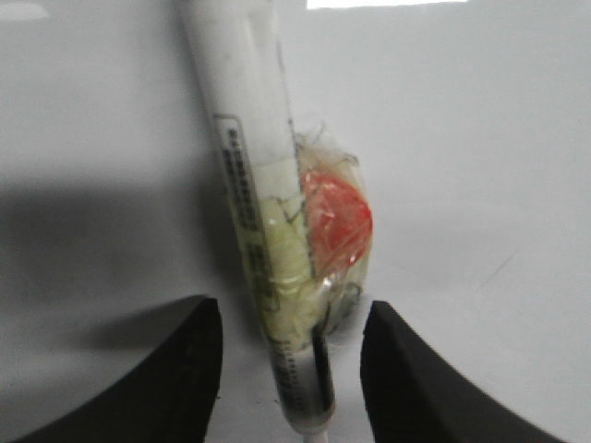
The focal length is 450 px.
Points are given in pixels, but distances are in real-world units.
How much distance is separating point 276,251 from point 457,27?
61mm

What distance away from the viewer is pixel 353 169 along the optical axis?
11.0 centimetres

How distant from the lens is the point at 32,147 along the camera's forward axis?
0.103m

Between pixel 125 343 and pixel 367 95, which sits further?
pixel 125 343

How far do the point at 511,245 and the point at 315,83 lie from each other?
0.072 metres

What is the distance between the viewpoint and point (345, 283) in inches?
3.90

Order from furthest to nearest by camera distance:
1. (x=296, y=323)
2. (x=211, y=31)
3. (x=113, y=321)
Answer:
(x=113, y=321)
(x=296, y=323)
(x=211, y=31)

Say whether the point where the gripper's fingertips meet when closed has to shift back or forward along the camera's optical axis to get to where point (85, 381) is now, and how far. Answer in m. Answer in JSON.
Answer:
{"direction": "forward", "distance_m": 0.025}

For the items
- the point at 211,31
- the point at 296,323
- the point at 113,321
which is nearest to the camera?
the point at 211,31

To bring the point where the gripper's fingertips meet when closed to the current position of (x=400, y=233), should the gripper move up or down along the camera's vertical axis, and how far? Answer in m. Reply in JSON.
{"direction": "up", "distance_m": 0.025}

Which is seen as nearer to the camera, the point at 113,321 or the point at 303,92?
the point at 303,92

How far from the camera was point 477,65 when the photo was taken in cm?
10.1

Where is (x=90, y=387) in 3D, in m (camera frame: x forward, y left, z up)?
(0.142, 0.064, -0.057)

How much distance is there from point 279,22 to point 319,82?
16mm

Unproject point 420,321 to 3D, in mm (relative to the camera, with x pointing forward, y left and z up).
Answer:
(138, -38, -36)

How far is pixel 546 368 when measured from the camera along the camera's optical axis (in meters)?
0.153

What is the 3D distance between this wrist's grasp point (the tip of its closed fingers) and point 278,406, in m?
0.052

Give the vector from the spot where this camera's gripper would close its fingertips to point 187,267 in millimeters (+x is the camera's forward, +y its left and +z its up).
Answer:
(6, 29, 16)

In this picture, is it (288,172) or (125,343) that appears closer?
(288,172)

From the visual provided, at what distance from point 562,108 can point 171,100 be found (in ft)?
0.295

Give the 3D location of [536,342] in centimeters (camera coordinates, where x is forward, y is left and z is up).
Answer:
(14.6, -7.6, -4.4)

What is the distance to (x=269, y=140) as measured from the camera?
0.077m

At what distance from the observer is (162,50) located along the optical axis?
0.095 m

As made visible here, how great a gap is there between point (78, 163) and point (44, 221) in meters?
0.019

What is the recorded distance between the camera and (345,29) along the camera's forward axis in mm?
95

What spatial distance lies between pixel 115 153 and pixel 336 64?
0.178 feet

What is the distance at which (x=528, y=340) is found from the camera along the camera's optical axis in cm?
14.5
